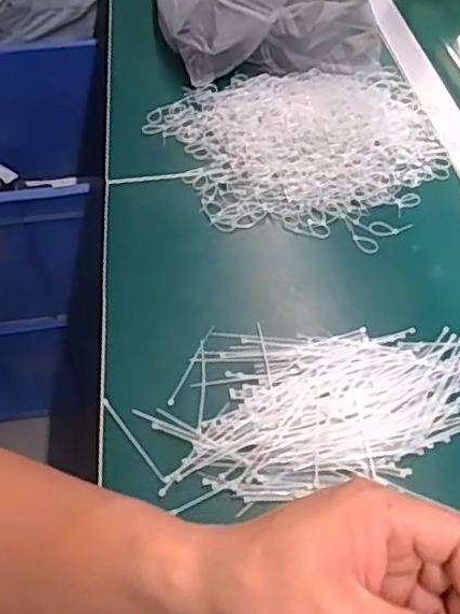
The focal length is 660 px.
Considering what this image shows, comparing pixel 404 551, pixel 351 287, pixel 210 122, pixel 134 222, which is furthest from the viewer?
pixel 210 122

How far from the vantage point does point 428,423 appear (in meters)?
0.464

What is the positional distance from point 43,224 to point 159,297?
17.41 inches

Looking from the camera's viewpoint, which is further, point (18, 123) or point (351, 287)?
point (18, 123)

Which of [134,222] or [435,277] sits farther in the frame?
[134,222]

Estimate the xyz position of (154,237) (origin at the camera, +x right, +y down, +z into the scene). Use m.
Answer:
(-0.067, -0.063, 0.588)

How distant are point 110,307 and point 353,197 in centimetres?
24.8

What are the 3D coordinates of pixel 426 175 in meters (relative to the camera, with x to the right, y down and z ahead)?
(0.193, -0.129, 0.634)

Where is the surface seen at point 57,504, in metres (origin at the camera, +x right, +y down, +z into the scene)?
(-0.084, 0.096, 0.334)

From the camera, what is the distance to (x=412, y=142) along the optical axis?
0.656m

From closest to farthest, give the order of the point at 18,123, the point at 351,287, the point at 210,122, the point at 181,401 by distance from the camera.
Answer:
the point at 181,401, the point at 351,287, the point at 210,122, the point at 18,123

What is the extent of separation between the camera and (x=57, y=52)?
112.2 cm

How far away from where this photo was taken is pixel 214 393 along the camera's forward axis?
0.491 m

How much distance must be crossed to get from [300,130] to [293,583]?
48.6cm

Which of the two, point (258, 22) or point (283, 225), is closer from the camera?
point (283, 225)

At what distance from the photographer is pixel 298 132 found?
654mm

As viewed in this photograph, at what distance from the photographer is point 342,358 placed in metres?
0.497

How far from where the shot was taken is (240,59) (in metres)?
0.737

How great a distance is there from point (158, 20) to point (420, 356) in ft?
1.747

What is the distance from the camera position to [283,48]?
2.406 ft

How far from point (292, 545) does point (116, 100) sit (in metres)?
0.583

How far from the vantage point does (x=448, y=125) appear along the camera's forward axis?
768 millimetres

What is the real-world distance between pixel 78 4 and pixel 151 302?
918mm
